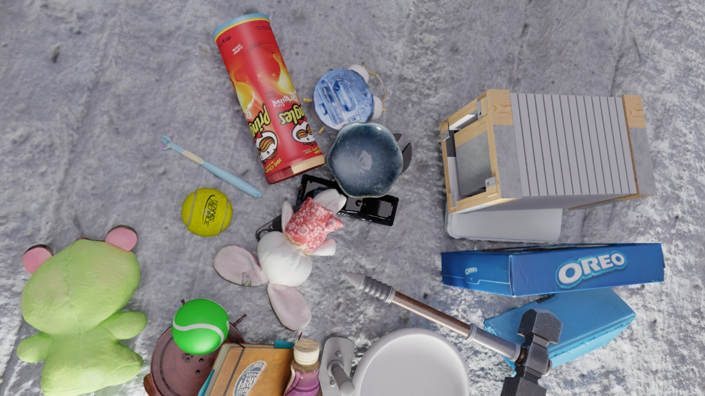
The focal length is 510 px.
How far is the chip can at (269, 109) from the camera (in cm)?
68.9
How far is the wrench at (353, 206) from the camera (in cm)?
74.6
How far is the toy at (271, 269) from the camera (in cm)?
68.2
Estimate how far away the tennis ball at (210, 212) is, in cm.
67.1
